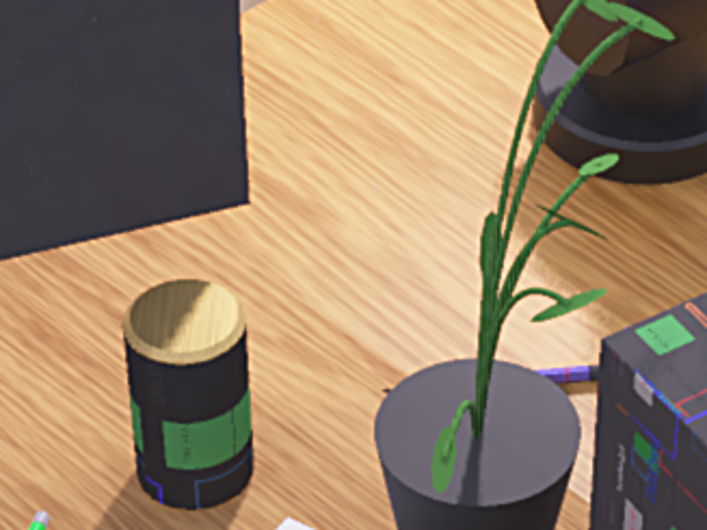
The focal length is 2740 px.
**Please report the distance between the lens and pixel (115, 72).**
Roughly 1.43m.

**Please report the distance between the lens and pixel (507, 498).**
Roughly 1.40m.

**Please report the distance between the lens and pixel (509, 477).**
Roughly 1.41m.

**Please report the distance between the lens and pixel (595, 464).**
Roughly 1.37m.

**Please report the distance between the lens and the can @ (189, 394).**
Roughly 1.47m.

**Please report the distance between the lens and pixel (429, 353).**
Roughly 1.63m.

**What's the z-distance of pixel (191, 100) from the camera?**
It's 1.46m away.

